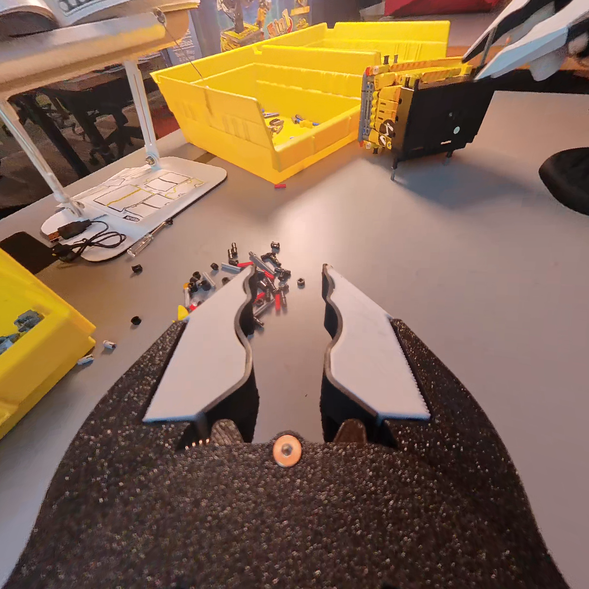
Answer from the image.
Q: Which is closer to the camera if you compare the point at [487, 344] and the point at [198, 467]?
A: the point at [198, 467]
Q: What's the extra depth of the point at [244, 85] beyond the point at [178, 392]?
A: 42.5 centimeters
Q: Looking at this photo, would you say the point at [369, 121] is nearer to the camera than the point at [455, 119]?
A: nope
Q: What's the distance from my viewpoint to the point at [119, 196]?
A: 32.9 centimeters
